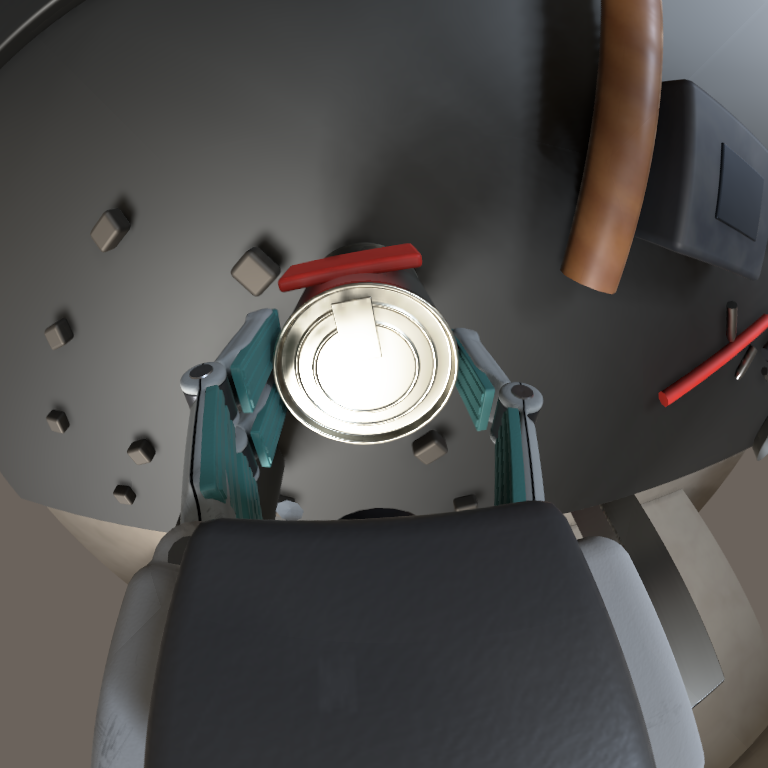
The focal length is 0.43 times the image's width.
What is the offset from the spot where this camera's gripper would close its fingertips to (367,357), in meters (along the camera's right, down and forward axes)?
(0.001, -0.003, -0.011)

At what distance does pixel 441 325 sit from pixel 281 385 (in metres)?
0.065

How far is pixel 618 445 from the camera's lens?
331mm

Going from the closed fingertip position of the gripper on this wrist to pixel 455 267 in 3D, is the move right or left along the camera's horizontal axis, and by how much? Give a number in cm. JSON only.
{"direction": "right", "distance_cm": 5.5}

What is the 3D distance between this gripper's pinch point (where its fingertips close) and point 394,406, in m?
0.021

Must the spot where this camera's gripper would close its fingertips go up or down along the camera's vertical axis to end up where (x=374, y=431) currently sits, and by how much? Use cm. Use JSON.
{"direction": "down", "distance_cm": 2.8}

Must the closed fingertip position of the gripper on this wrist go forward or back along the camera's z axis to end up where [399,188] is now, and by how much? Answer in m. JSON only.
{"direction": "forward", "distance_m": 0.044}

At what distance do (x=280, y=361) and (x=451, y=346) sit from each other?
0.214ft

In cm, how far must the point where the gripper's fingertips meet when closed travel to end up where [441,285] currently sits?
11.1

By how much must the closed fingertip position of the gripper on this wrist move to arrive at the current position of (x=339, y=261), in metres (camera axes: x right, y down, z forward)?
(-0.010, -0.041, -0.009)

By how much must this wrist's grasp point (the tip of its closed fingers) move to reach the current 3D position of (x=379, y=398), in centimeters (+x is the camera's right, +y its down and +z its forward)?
(0.5, 1.3, 0.2)

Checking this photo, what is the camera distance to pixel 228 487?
0.206 feet

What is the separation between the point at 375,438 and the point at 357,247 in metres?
0.102

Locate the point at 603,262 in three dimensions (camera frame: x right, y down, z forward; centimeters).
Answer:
(13.7, -7.6, 16.5)

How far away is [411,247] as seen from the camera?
0.126 m

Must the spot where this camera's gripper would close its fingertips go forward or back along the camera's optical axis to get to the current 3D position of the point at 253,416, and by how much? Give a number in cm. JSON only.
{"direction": "back", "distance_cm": 2.0}

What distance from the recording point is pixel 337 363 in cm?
12.5

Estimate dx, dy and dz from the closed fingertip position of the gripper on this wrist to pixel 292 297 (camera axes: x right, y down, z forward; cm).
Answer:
(-5.4, -5.1, 7.9)

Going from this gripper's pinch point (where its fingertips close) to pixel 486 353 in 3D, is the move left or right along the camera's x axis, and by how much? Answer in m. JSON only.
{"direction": "right", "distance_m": 0.047}

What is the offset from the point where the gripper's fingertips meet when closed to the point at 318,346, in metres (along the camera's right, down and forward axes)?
(-0.017, -0.007, -0.013)
